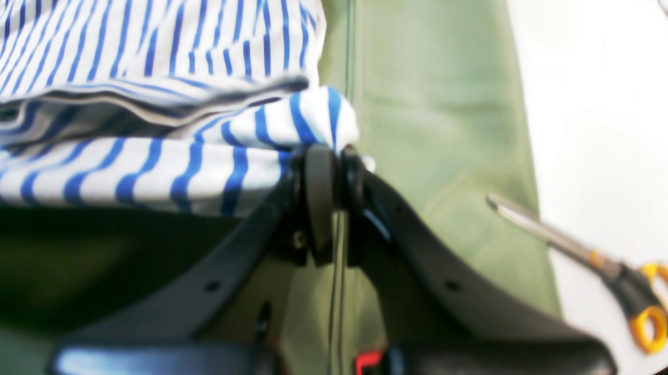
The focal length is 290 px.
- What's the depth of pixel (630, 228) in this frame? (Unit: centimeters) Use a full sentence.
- Pixel (630, 228) lies at roughly 24.4 centimeters from the camera.
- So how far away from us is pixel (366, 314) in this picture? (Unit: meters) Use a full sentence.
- The camera is separated from pixel (366, 314) by 0.208 meters.
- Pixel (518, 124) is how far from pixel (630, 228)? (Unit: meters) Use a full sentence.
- From pixel (630, 228) to pixel (518, 124) it is 0.132 meters.
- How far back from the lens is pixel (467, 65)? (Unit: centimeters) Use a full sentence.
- Pixel (467, 65) sits 26.7 centimeters from the camera.
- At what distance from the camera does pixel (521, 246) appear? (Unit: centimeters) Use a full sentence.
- The camera is separated from pixel (521, 246) by 22.9 centimeters.
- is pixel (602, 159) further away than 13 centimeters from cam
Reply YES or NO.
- YES
